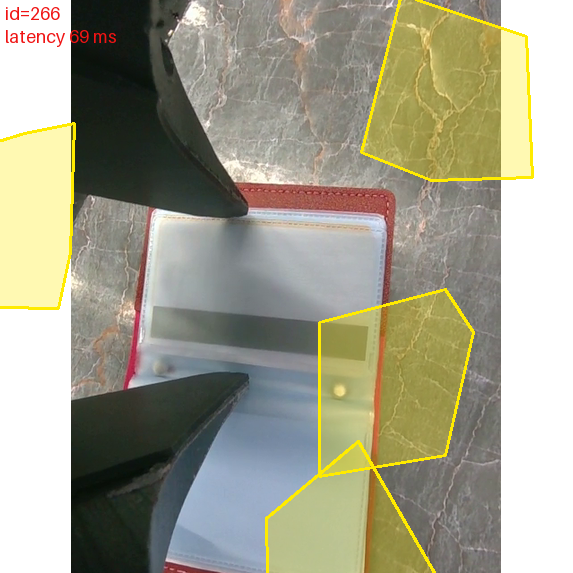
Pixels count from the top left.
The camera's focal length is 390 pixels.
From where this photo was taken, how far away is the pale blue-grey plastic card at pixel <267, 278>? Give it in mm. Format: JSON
{"value_mm": 153}
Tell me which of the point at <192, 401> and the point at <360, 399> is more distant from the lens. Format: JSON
{"value": "point at <360, 399>"}
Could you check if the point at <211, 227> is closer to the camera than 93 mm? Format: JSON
{"value": false}
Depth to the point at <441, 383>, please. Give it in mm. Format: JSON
{"value_mm": 146}
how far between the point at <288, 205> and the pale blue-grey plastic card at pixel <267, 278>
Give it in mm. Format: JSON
{"value_mm": 32}
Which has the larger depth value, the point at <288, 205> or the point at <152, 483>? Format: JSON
{"value": "point at <288, 205>"}
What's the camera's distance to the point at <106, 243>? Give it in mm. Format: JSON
{"value_mm": 174}
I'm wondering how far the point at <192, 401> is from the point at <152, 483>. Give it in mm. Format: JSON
{"value_mm": 47}
